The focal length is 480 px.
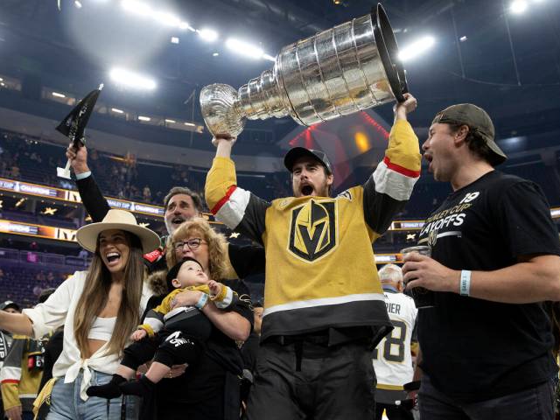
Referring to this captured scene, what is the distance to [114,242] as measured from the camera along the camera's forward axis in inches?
111

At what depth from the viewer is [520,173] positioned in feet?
85.5

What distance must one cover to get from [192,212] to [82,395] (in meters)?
1.75

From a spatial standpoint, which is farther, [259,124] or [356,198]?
[259,124]

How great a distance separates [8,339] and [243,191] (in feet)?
15.7

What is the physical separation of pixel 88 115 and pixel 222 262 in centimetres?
134

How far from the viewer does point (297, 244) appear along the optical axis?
2.23m

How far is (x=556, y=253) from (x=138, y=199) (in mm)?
25588

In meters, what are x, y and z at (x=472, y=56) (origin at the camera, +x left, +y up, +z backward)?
(-9.08, 7.27, -22.64)

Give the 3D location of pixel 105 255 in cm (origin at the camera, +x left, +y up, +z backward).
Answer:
(102, -26, -276)

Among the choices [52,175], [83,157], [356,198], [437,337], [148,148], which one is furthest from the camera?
[148,148]

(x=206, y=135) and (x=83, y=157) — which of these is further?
(x=206, y=135)

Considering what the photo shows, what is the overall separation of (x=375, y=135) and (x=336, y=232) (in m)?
22.1

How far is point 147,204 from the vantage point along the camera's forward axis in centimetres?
2537

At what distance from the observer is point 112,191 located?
981 inches

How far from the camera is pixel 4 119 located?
2377cm

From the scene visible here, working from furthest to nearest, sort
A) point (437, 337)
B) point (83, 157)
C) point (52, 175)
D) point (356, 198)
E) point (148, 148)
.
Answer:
point (148, 148), point (52, 175), point (83, 157), point (356, 198), point (437, 337)

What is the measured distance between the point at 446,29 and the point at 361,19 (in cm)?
1693

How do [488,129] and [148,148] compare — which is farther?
[148,148]

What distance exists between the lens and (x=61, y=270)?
2166cm

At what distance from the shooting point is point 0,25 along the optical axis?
2151 cm

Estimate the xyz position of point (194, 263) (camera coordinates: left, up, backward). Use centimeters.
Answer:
(46, -29, -256)

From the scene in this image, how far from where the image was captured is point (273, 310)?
2142 millimetres
